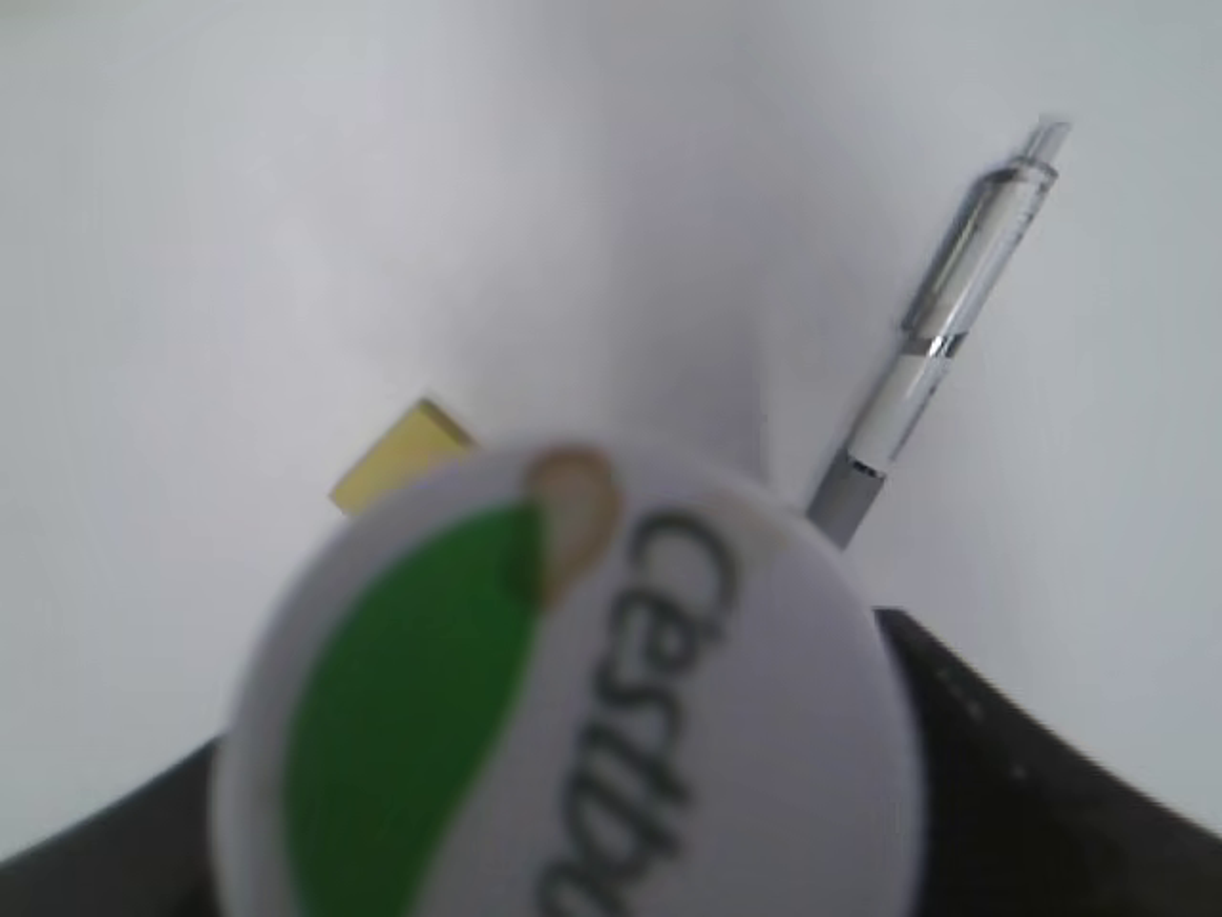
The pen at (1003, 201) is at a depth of 21.9 centimetres.
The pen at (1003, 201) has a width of 1.4 centimetres.
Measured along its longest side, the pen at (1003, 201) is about 10.9 centimetres.
